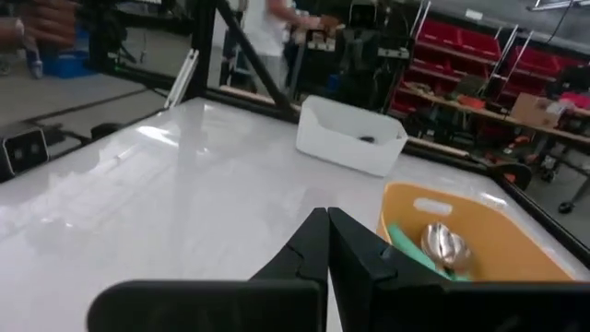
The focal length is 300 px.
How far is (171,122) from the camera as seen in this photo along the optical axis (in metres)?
0.533

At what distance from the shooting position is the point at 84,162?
1.171 ft

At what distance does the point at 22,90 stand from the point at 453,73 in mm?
4717

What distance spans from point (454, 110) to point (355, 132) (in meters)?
2.805

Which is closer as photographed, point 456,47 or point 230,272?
point 230,272

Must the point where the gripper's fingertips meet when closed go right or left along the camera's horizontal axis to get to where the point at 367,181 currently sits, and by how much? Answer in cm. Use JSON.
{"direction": "right", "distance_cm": 11.2}

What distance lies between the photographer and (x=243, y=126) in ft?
1.965

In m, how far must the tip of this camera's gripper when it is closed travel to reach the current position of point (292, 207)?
0.279

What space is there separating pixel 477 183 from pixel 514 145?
2720mm

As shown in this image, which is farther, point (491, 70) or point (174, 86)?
point (491, 70)

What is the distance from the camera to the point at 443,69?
4.013 meters

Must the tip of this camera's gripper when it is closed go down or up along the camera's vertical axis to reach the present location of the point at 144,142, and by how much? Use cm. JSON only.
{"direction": "up", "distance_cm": 5.5}

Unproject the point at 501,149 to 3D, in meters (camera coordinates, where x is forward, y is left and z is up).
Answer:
(2.833, -1.964, 0.165)

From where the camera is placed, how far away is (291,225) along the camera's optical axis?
35.1cm

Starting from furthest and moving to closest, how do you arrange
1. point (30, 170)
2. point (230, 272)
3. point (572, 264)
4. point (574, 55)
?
point (574, 55) > point (572, 264) > point (30, 170) > point (230, 272)

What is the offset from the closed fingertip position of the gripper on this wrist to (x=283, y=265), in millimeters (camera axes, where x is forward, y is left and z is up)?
(-46, 13, -2)

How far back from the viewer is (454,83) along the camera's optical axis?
398.0 cm

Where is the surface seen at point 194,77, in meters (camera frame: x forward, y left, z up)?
(0.675, 0.230, 0.205)

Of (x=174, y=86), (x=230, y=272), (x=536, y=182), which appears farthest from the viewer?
(x=536, y=182)

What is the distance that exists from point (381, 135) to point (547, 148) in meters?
3.288

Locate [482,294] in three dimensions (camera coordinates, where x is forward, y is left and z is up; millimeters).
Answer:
(34, -22, -15)

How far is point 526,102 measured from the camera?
2.646 meters

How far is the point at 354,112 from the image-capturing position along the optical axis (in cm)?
62.1

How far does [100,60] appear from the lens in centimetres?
69.9

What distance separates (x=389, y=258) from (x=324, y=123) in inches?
23.00

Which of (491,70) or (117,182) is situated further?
(491,70)

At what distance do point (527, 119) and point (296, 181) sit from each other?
3.092 m
